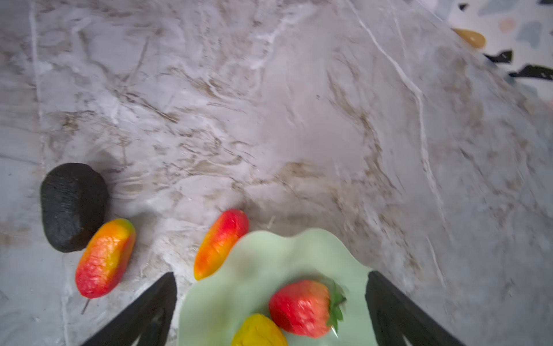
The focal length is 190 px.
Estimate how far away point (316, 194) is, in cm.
26.7
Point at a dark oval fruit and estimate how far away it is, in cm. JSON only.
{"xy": [73, 188], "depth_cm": 20.4}
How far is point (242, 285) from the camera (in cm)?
23.1
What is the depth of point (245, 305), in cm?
23.9
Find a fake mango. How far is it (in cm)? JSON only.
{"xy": [104, 260], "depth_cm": 20.2}
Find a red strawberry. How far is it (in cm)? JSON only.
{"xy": [304, 309], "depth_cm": 20.5}
